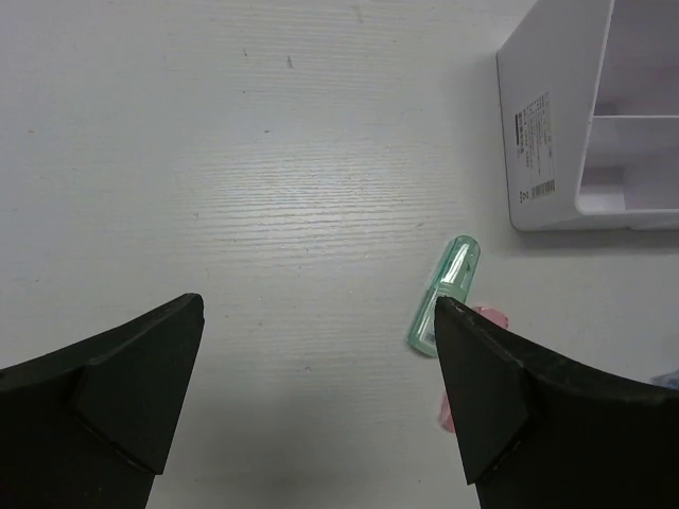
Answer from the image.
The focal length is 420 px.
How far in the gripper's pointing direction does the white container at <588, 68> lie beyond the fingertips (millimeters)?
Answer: 129 millimeters
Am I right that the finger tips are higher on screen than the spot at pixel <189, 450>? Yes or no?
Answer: yes
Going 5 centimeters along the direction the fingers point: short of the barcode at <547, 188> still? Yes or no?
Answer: yes
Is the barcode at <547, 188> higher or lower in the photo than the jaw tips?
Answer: higher
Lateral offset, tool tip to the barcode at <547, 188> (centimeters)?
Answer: right: 13.7 centimeters
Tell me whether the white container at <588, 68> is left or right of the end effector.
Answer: right
